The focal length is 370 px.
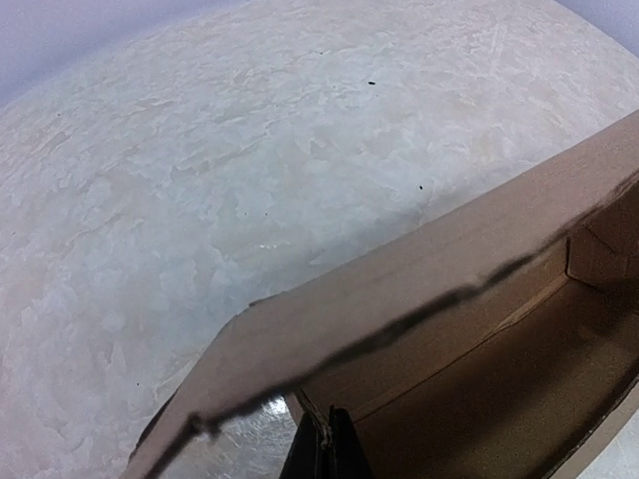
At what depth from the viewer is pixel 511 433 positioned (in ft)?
0.513

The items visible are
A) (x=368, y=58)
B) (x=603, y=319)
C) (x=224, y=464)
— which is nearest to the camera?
(x=224, y=464)

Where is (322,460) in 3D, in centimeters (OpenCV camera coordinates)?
(0.1, 5.1, 7.6)

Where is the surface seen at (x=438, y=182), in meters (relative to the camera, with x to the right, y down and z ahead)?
(0.082, -0.039, 0.247)

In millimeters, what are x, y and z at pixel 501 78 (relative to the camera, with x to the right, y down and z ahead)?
(182, -161, 318)

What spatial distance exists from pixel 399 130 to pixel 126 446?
28.6 cm

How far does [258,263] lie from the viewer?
222mm

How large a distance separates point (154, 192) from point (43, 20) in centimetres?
40.4

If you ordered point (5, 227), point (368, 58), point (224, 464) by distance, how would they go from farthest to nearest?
point (368, 58)
point (5, 227)
point (224, 464)

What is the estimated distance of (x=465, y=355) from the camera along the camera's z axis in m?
0.187

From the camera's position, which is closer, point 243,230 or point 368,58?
point 243,230

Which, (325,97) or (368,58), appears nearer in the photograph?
(325,97)

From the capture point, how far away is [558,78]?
0.321m

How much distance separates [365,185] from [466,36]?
274 mm

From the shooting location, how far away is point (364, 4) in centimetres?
42.3

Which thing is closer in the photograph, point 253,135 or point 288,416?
point 288,416

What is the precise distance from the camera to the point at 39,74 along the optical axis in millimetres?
424

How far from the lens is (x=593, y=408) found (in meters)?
0.152

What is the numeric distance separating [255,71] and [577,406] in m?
0.379

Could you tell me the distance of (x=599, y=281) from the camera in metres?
0.193

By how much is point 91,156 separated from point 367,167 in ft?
0.818

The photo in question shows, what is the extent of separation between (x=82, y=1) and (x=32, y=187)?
309mm

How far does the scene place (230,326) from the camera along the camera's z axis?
0.201 metres
